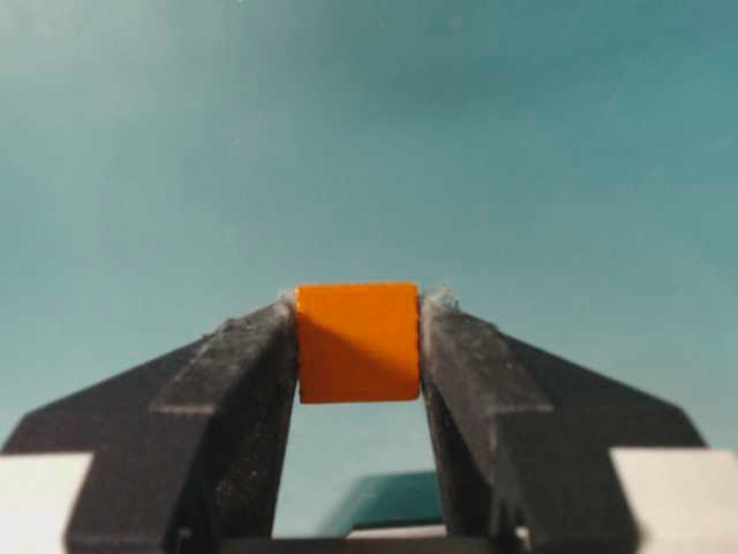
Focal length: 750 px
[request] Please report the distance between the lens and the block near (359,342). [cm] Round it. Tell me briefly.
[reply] The depth of the block near (359,342) is 15 cm.
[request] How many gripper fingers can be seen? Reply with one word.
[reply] Two
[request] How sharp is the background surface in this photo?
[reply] Soft and slightly blurry
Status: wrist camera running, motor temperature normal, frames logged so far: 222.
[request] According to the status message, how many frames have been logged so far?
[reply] 222 frames
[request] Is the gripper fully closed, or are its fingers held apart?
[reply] Its fingers are held apart, so it is not fully closed.
